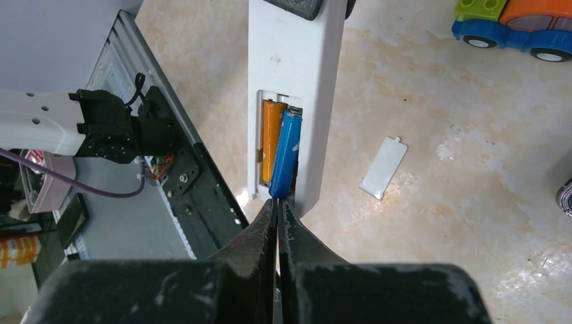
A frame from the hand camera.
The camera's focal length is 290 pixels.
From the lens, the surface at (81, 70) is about 25.2 inches away.
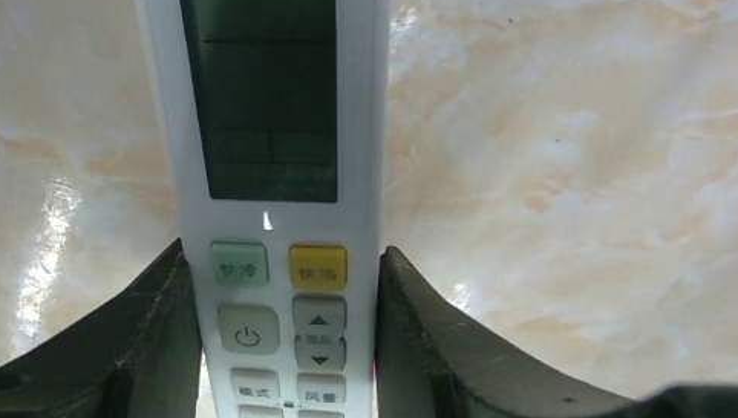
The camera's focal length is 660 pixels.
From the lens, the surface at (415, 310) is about 4.1 inches away.
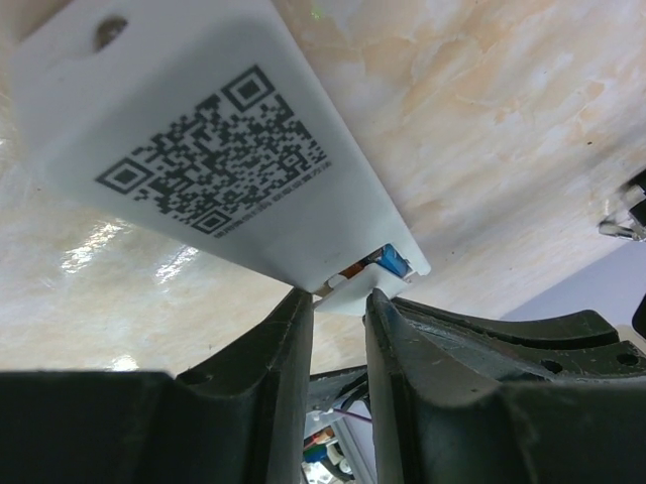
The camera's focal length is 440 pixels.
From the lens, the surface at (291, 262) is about 4.2 inches away.
